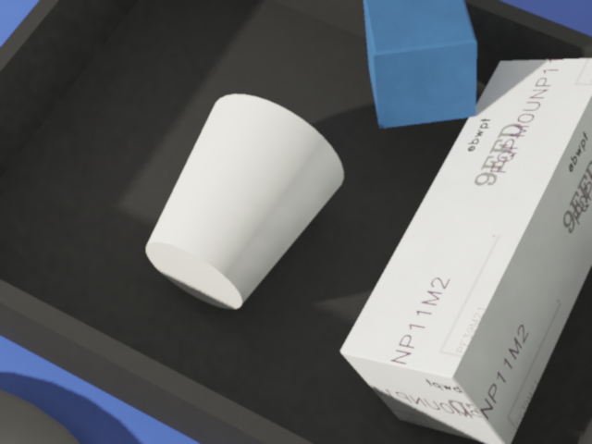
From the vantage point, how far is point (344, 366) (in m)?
0.587

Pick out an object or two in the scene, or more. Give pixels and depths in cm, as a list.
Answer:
- cup [242,199]: 55.1 cm

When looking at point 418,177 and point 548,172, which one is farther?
point 418,177

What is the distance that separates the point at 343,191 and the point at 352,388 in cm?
12.8

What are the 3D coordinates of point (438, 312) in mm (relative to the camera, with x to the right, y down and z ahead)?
(71, 45, 513)

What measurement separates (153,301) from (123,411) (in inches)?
2.64

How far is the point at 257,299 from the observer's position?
608 millimetres

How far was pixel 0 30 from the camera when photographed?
70.9 cm

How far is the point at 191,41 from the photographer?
69.8 centimetres

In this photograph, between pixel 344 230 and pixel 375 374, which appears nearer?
pixel 375 374

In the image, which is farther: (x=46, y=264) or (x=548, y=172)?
(x=46, y=264)

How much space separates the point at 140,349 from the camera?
59.5cm

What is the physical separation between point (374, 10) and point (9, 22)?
0.274 meters

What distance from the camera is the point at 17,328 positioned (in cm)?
56.4

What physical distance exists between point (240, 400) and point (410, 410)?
3.80 inches

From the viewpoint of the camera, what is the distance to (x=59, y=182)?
25.51 inches

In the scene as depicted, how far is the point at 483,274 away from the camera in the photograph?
1.686ft

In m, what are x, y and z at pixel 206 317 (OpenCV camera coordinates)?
(-0.052, 0.056, 0.603)
